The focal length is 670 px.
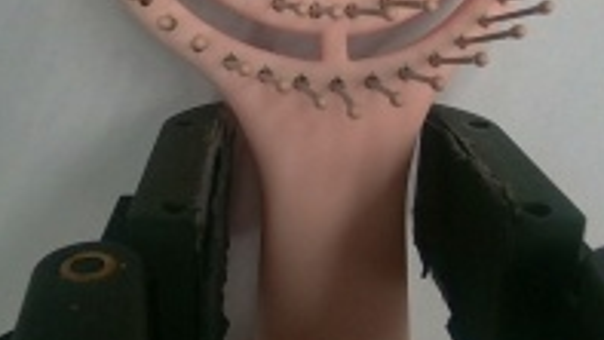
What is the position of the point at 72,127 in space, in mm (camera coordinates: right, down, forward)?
(-39, -7, 110)

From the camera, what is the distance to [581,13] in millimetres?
118

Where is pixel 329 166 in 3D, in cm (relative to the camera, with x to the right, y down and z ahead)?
(0.3, -0.1, 8.6)

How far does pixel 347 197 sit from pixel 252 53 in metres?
0.022

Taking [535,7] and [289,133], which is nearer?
[289,133]

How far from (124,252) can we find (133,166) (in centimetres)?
4.5

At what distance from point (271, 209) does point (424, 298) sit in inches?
1.80

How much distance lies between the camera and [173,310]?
0.071 metres

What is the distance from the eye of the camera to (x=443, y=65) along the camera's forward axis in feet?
0.280

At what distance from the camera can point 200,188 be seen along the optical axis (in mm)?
75

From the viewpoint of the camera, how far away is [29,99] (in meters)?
0.108

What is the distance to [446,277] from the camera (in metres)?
0.089

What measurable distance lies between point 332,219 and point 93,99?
48 millimetres

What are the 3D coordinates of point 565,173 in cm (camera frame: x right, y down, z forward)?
(4.8, 0.0, 12.4)

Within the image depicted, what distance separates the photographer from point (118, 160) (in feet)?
0.367

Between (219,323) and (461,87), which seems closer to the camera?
(219,323)

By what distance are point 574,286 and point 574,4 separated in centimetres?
6.4

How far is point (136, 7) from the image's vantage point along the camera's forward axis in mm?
80

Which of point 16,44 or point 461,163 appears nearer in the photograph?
point 461,163

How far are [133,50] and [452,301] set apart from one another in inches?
2.49

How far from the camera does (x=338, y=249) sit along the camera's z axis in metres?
0.087
